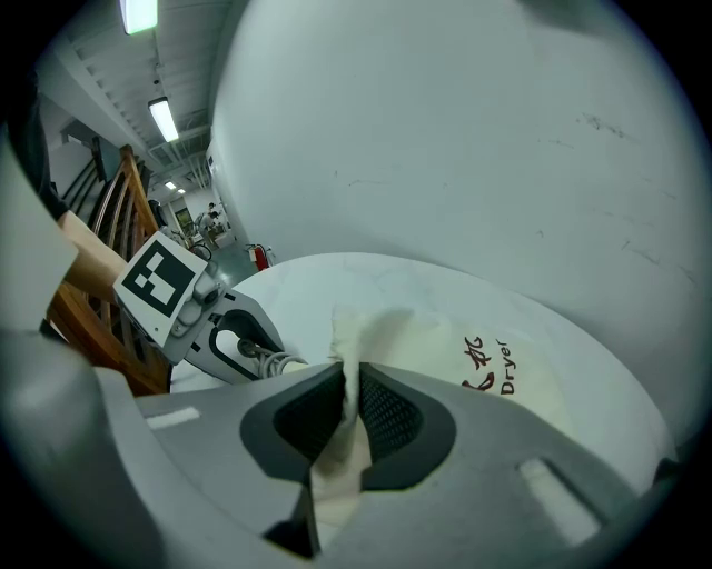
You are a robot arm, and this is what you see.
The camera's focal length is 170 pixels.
**Question:** what depth is pixel 386,203 at
Use a full sentence.
**Answer:** The z-distance from the camera to pixel 386,203 is 0.381 m.

**Question:** what is distance of pixel 498,297 to the camera
Use a full sentence.
**Answer:** As far as I can tell, pixel 498,297 is 0.254 m from the camera.

**Question:** What's the depth to pixel 357,191? Use a full sentence.
**Answer:** The depth of pixel 357,191 is 0.424 m.

**Question:** Does pixel 348,215 sit beyond the 0.3 m mark from the camera? Return a boolean.
**Answer:** True

**Question:** 0.1 m — is pixel 425,169 closer than that to the camera? Return a boolean.
**Answer:** False

